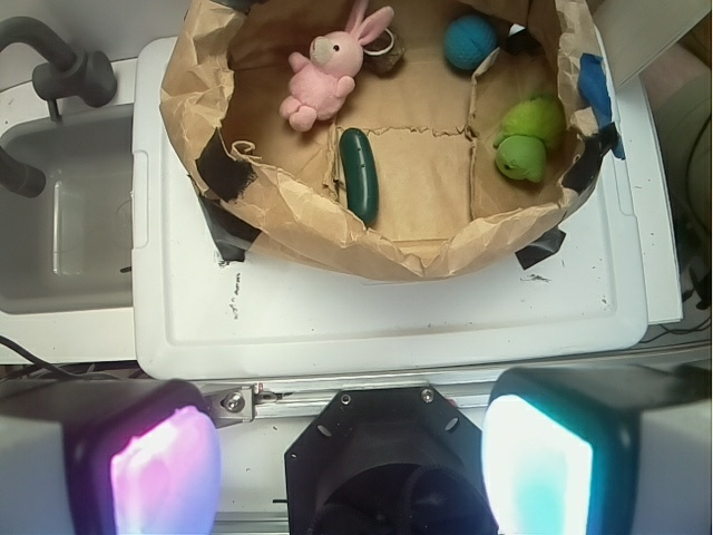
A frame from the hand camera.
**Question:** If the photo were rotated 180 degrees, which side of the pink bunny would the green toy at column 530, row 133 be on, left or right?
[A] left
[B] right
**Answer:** A

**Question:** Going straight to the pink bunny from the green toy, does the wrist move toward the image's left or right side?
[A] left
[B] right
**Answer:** A

